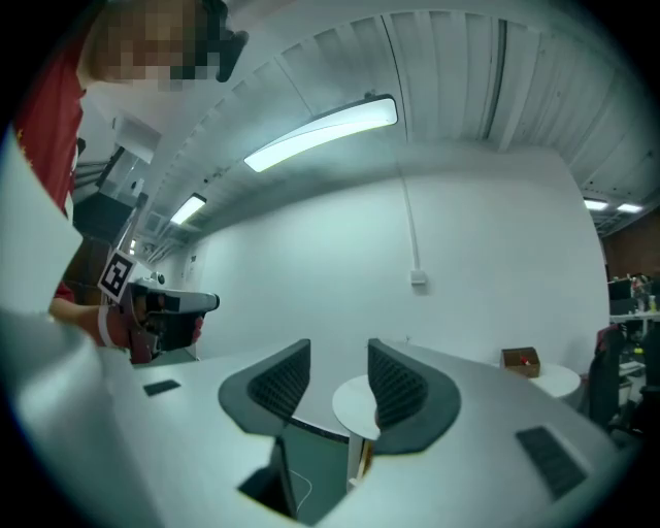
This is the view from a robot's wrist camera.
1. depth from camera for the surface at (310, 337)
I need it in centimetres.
Approximately 116.8 centimetres
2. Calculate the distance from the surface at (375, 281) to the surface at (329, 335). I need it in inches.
Approximately 21.2 inches
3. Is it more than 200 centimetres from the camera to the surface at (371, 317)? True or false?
False
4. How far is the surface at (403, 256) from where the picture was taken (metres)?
Approximately 1.042 metres
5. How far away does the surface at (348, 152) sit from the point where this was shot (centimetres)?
Approximately 141.0 centimetres
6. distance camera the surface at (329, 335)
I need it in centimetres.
Approximately 111.5 centimetres
